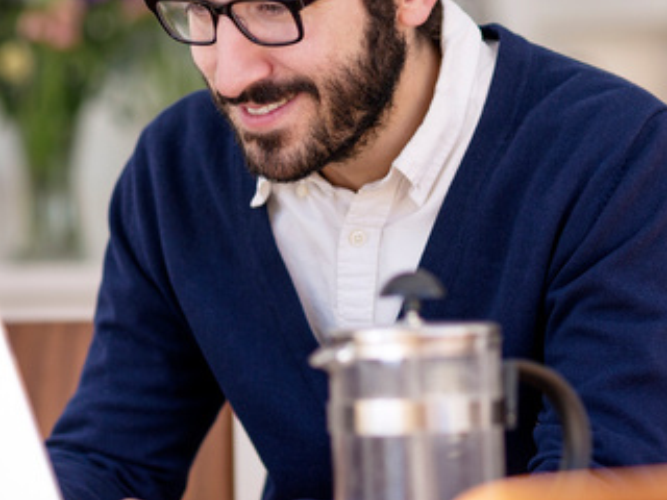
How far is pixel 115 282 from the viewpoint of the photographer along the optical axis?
2629mm

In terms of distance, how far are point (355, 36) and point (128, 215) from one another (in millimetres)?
387

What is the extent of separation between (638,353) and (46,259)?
11.5ft

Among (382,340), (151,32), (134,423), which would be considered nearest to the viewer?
(382,340)

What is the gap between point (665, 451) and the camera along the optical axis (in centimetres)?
204

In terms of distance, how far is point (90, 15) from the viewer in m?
5.42

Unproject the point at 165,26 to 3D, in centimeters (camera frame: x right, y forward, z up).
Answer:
(-12, 239, 16)

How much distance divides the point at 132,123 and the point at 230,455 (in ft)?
10.7

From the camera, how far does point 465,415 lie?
149 cm

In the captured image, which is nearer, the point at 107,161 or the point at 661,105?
the point at 661,105

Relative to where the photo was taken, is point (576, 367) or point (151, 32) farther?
point (151, 32)

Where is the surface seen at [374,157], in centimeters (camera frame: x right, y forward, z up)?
(3, 249, 7)

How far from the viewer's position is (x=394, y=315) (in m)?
2.38

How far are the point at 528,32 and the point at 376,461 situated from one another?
23.2 feet

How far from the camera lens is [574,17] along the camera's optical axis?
863 cm

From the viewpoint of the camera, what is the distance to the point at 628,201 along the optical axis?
7.32 feet

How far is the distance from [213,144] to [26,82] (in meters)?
2.84

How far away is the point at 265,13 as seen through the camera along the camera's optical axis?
7.34 feet

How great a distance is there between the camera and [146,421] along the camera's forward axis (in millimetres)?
2559

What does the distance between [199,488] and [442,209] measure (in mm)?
491

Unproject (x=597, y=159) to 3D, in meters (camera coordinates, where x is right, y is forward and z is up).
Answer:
(0.18, 2.28, 0.06)

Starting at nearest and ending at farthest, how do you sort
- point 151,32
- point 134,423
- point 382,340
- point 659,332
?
point 382,340 < point 659,332 < point 134,423 < point 151,32
